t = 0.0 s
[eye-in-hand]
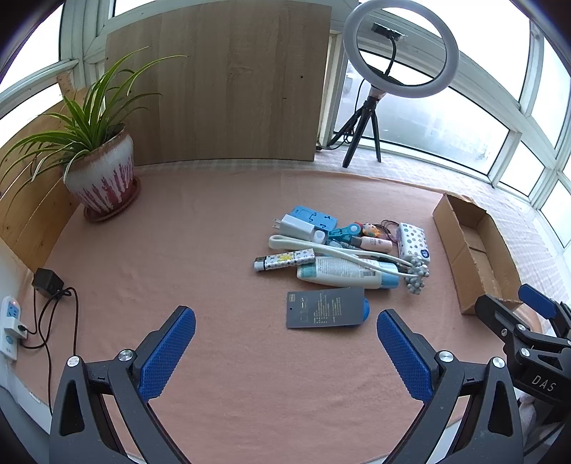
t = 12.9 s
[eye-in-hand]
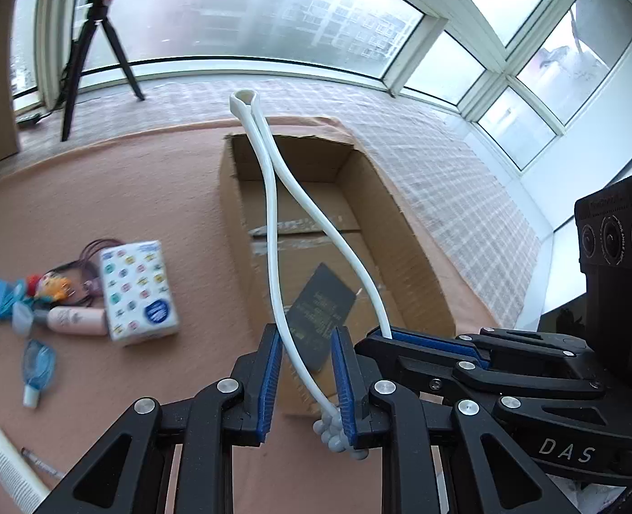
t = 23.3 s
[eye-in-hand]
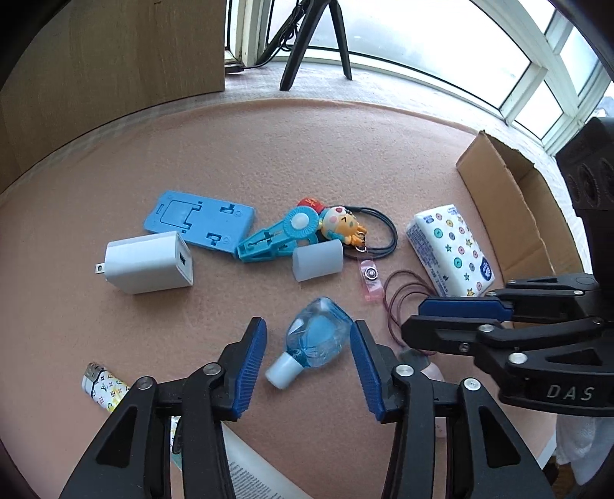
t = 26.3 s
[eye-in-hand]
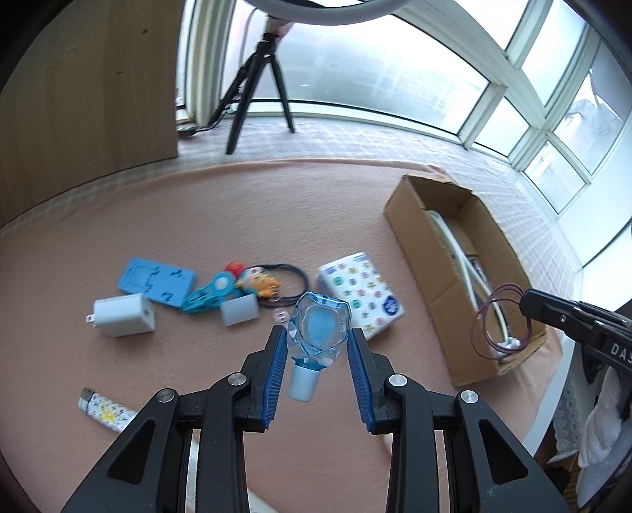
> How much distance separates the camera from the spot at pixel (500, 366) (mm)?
153
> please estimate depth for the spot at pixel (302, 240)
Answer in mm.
241
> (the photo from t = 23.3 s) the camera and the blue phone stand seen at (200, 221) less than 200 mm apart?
Yes
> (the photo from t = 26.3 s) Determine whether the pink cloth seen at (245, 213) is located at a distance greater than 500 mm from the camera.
No
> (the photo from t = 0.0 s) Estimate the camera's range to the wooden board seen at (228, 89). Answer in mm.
400
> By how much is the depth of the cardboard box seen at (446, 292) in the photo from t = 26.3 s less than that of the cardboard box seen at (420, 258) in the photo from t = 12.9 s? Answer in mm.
69
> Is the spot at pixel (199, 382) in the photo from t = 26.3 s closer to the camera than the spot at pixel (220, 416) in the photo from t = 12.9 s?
No
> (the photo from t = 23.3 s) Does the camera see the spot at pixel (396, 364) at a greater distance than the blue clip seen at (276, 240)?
No
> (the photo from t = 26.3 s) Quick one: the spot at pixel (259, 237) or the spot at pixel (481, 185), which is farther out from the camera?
spot at pixel (481, 185)
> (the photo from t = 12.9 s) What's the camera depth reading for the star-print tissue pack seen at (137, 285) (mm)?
168
